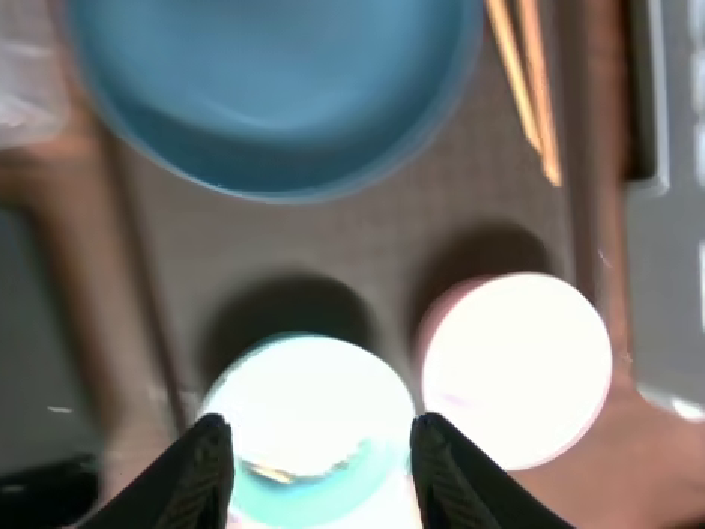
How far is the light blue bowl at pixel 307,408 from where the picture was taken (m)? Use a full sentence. The camera sees the light blue bowl at pixel 307,408 at a depth of 0.305 m.
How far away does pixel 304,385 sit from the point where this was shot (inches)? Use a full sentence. Pixel 304,385 appears at a camera distance of 11.9 in.
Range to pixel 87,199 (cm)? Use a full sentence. Pixel 87,199 appears at a camera distance of 26.8 cm.
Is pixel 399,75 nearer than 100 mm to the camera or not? no
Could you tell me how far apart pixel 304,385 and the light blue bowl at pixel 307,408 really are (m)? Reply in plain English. Straight-line distance, pixel 304,385 to the light blue bowl at pixel 307,408: 0.015 m.
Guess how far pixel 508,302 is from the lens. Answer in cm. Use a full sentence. Relative to the camera, pixel 508,302 sits at a depth of 30.8 cm.
